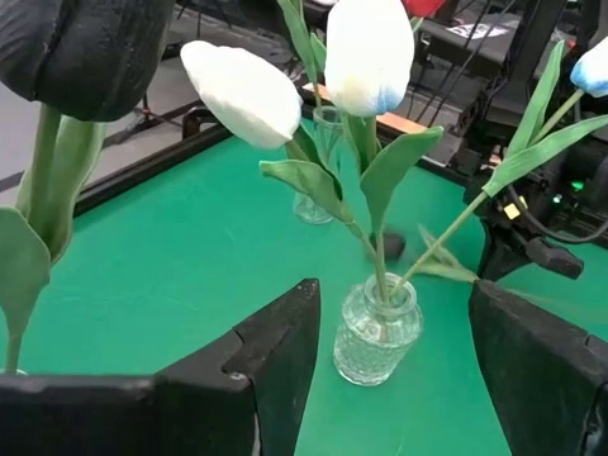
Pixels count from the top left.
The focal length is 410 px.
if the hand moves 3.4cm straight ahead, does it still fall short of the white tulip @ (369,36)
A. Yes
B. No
A

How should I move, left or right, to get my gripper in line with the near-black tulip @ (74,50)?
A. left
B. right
A

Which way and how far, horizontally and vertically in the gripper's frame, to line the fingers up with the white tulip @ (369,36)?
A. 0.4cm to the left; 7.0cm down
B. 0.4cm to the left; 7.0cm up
B

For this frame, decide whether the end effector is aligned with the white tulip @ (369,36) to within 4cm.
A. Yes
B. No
B

